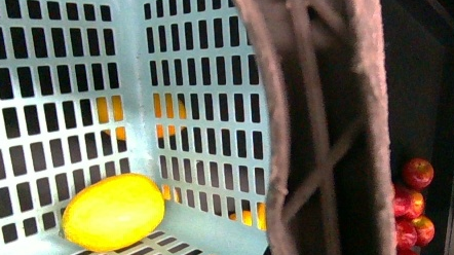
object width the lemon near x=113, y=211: 0.055 meters
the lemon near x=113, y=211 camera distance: 0.307 meters
